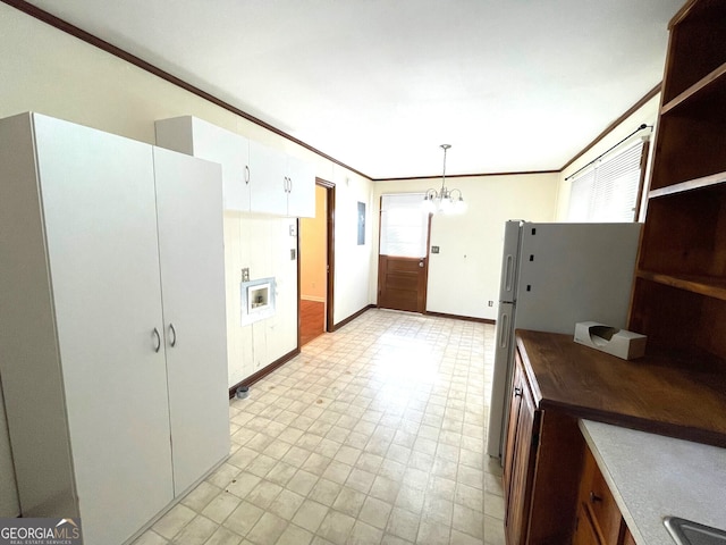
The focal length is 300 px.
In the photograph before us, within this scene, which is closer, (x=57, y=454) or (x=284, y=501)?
(x=57, y=454)

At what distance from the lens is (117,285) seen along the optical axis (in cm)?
126

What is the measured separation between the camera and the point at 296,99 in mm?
2248

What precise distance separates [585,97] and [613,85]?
168 mm

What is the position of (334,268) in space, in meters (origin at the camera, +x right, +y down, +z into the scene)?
(-0.42, -0.06, 4.33)

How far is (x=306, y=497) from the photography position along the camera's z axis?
168 cm

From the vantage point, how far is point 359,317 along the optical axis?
207 inches

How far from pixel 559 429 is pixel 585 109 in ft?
8.05

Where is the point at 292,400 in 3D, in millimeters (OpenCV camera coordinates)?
(-624, 1124, 2639)

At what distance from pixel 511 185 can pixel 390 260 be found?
2292 millimetres

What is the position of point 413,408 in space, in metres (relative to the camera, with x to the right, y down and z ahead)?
(0.43, 1.16, 2.57)

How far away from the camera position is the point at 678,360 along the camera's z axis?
1.32 meters

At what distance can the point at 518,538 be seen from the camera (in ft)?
3.77

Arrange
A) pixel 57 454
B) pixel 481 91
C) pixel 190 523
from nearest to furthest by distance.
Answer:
1. pixel 57 454
2. pixel 190 523
3. pixel 481 91

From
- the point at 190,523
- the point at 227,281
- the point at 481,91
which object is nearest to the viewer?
the point at 190,523

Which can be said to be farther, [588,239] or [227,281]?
[227,281]

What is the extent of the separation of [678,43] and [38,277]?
2733 millimetres

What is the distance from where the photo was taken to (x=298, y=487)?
1745 millimetres

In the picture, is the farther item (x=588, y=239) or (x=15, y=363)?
(x=588, y=239)

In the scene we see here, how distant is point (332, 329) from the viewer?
449 centimetres

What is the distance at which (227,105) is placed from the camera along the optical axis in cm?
236

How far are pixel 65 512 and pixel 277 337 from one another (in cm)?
203

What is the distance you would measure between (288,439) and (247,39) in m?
2.48
